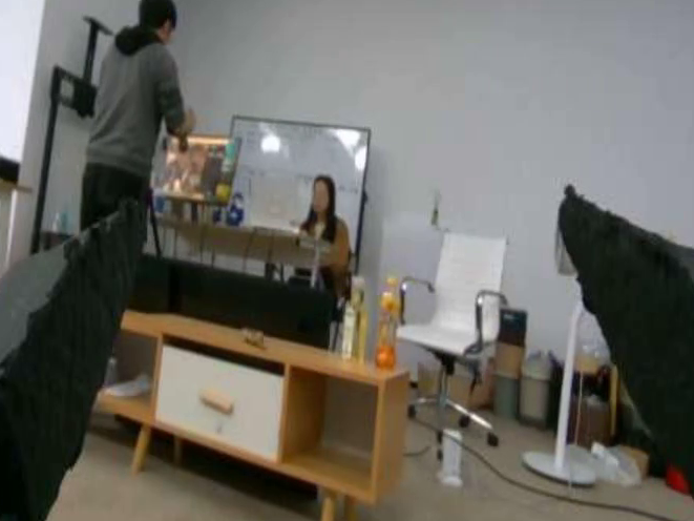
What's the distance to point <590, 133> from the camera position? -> 394 centimeters
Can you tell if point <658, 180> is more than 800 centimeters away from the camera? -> no
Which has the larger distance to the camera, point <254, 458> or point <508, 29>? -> point <508, 29>
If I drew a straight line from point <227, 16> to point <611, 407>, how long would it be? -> 431 centimeters
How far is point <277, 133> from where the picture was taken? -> 475 centimeters
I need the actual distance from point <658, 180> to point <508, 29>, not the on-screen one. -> 142 centimeters
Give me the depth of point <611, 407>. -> 299 centimeters
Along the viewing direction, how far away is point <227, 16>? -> 516 centimeters
